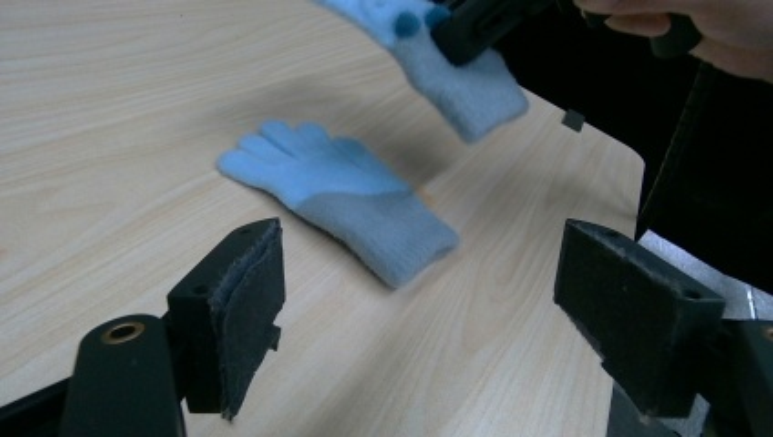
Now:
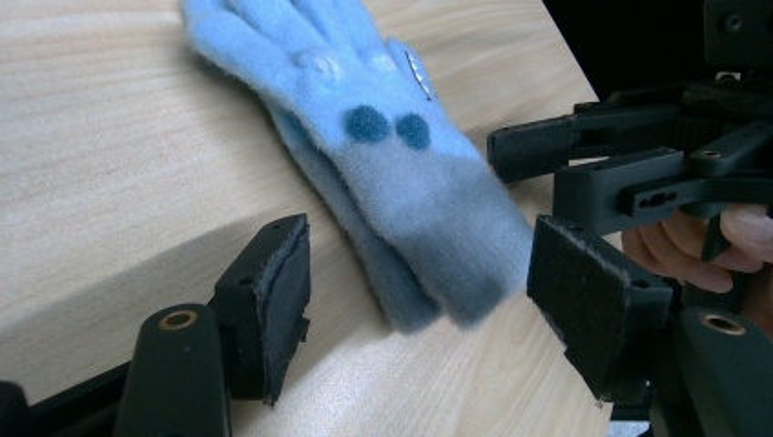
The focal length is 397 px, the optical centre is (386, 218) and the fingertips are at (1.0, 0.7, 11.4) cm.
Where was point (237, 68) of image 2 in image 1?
[245, 178]
